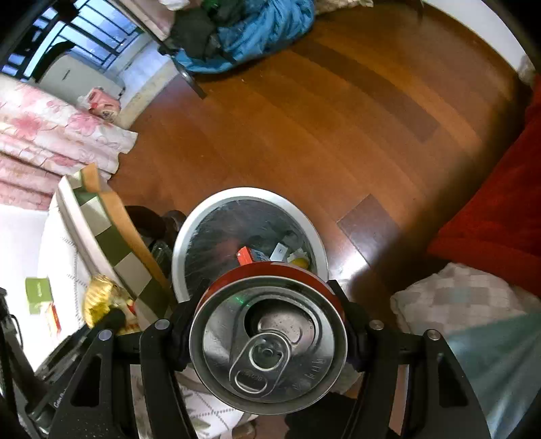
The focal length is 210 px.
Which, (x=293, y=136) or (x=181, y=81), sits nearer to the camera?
(x=293, y=136)

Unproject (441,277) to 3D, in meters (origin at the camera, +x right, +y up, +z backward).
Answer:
(0.248, -0.070, -0.218)

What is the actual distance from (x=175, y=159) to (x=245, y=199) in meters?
0.565

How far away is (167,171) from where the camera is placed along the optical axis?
72.0cm

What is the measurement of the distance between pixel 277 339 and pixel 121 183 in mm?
1101

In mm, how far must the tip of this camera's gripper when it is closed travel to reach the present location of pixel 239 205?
215

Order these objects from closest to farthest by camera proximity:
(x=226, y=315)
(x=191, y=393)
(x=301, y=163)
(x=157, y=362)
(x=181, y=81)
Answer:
(x=157, y=362)
(x=226, y=315)
(x=191, y=393)
(x=301, y=163)
(x=181, y=81)

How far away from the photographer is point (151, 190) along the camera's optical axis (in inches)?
29.11

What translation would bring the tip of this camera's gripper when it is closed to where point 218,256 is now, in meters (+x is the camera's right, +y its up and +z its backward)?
(-0.103, -0.020, -0.278)

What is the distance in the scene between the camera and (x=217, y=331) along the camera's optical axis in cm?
6.9

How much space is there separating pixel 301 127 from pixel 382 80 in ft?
1.155

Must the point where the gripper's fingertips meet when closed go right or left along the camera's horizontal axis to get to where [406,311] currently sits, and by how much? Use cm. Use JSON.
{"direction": "right", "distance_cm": 19.1}

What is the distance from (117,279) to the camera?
28.4 centimetres

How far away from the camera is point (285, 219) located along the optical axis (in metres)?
0.320

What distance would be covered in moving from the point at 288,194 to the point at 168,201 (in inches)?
17.57

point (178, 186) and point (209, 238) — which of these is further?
point (178, 186)

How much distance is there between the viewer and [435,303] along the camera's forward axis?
18.0cm

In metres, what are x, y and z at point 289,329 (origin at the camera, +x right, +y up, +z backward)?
(0.007, -0.034, -0.065)

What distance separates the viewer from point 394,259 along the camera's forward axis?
0.456m

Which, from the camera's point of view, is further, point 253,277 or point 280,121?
point 280,121

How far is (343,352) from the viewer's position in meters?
0.062

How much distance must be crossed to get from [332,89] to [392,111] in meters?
0.207

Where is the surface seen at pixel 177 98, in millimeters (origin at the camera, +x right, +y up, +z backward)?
(-428, 611, -764)

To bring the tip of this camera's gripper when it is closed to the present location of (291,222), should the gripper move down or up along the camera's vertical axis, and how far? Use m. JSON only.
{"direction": "up", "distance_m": 0.046}

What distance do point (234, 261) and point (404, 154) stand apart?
1.755ft

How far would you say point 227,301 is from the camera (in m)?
0.072

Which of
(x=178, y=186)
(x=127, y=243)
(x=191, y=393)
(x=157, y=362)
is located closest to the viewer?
(x=157, y=362)
